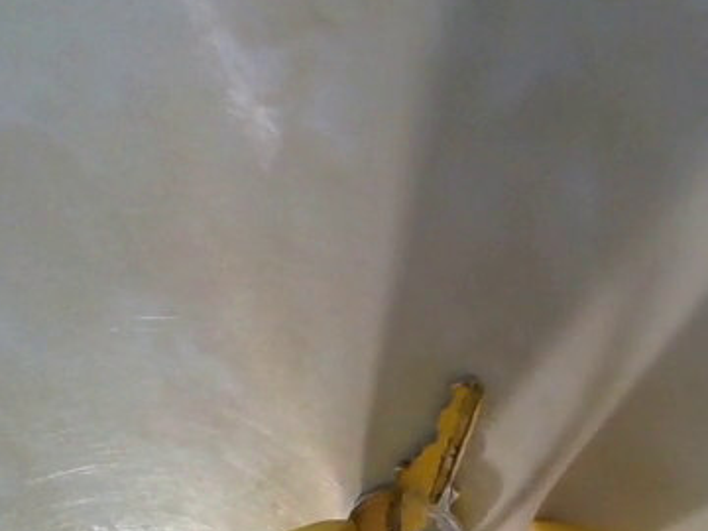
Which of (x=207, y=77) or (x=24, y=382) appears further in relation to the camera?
(x=24, y=382)

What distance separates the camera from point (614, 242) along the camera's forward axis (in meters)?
0.069

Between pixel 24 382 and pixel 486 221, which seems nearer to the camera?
pixel 486 221

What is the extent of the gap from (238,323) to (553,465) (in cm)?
3.7

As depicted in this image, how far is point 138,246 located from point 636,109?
0.050 m

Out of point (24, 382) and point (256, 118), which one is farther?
point (24, 382)

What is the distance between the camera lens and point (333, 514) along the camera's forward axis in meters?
0.093

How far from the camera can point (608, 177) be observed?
0.067 m

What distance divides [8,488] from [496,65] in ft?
0.262

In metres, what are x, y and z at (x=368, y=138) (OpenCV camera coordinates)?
(0.001, -0.011, 0.070)

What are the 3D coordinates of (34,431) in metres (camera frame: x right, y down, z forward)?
(-0.037, 0.020, 0.096)

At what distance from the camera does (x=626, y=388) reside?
7.7 centimetres

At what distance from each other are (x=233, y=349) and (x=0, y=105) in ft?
0.105

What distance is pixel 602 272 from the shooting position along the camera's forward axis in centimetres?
7.1

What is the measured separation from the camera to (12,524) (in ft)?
0.343

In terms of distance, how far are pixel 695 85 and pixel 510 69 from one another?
0.015m

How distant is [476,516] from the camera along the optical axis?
3.50 inches

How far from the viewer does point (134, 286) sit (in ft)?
0.271

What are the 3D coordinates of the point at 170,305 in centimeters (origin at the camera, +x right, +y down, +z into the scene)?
(-1.9, 0.4, 8.3)

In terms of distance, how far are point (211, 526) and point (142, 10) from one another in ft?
0.202

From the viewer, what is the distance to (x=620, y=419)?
79mm
